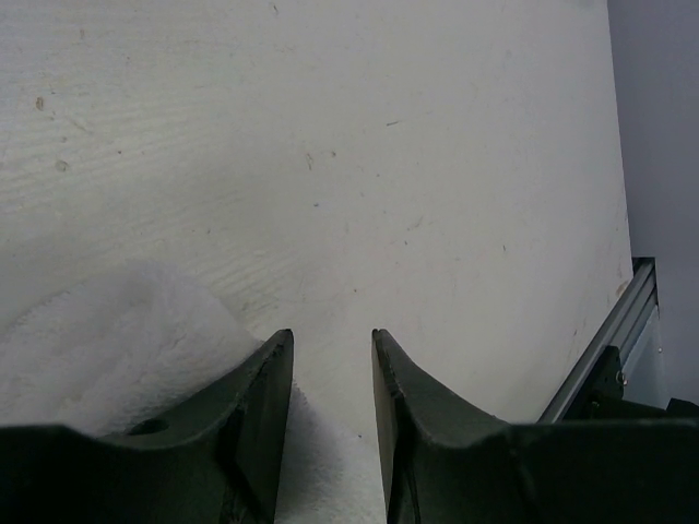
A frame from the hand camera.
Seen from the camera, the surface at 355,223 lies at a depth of 0.217 metres.
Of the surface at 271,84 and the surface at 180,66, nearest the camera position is the surface at 180,66.
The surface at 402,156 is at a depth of 0.240 metres.
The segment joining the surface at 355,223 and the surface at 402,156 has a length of 0.053 metres.
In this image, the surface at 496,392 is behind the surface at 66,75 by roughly 0.185 metres.
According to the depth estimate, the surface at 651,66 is 0.502 metres from the camera.
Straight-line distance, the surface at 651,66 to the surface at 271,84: 0.529 metres.
